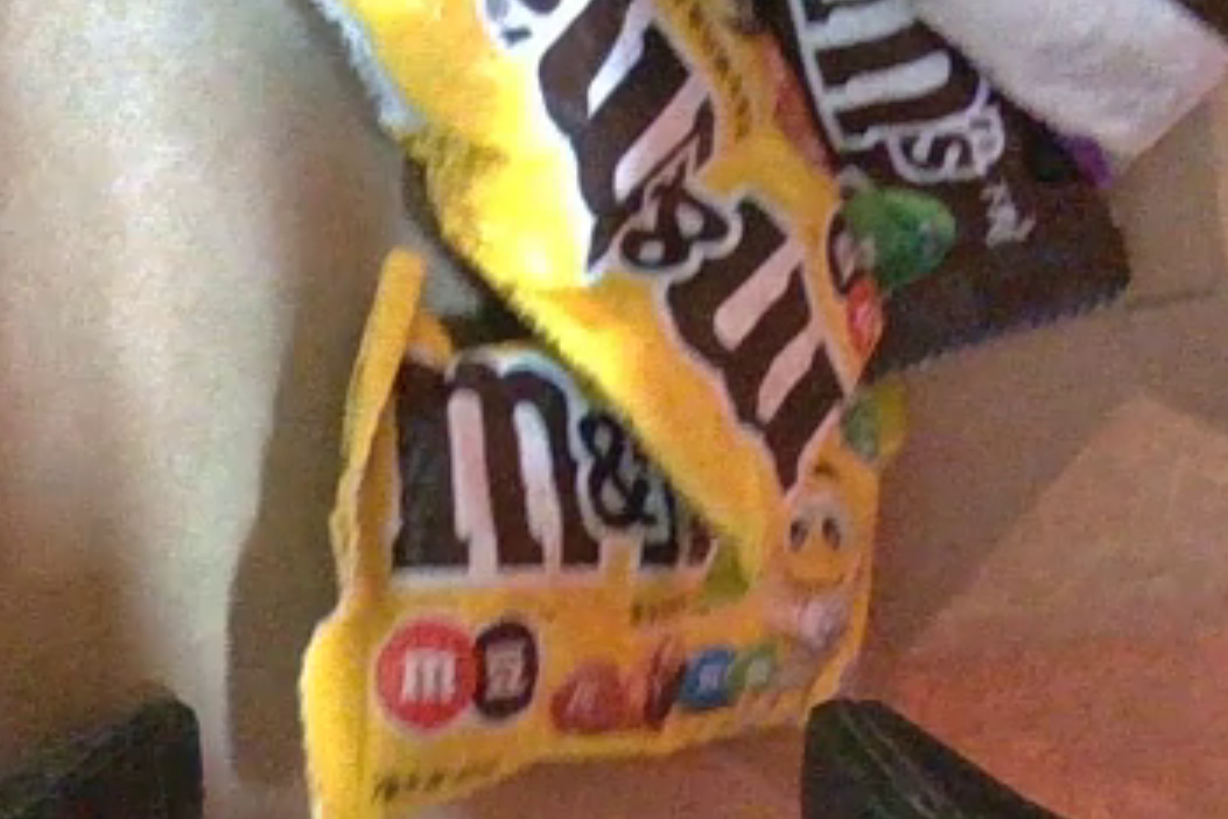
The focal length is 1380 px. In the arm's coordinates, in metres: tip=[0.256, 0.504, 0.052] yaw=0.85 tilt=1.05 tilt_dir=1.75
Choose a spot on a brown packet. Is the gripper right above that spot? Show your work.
Brown packet: at (960, 134)
Spot straight below the gripper: (465, 712)
Error right in the image ≈ 0.073 m
Error up in the image ≈ 0.070 m
Image right, in the arm's axes = (cos(yaw), sin(yaw)) = (cos(0.85), sin(0.85)) = (0.660, 0.751)
Image up, in the arm's axes = (-sin(yaw), cos(yaw)) = (-0.751, 0.660)
Move = error right * image right + error up * image up = 0.073 * (0.660, 0.751) + 0.070 * (-0.751, 0.660) = (-0.004, 0.101) m
New position = tip + move = (0.256, 0.504) + (-0.004, 0.101) = (0.252, 0.605) m
Length of the move = sqrt((-0.004)^2 + 0.101^2) = 0.101 m
Lined up (within 0.02 m)? 0.101 >= 0.02, so no
